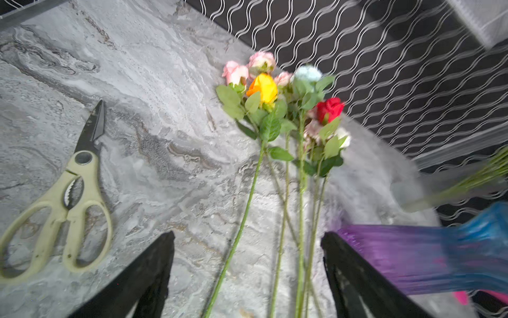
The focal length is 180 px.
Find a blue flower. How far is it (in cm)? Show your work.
Position in the image: (307, 72)
Endpoints: (295, 70), (322, 76)
Span in the image = √((322 - 295)² + (76 - 70)²) = 28 px
True span ≈ 6.1 cm
Distance = focal length · true span / span in the image = 180 · 6.1 / 28 = 39.2 cm
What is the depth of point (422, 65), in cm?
50.7
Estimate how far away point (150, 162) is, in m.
0.252
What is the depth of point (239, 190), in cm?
29.9
